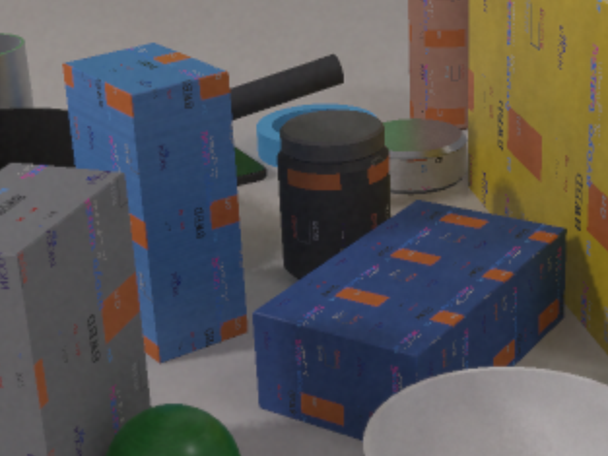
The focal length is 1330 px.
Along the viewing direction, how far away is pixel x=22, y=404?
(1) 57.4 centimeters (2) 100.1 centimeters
(1)
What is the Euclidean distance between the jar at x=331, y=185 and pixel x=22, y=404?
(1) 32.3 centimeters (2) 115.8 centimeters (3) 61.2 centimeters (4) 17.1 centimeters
(1)
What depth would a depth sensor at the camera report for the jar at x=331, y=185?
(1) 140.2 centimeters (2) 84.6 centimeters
(2)
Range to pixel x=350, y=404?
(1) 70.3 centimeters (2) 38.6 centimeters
(1)
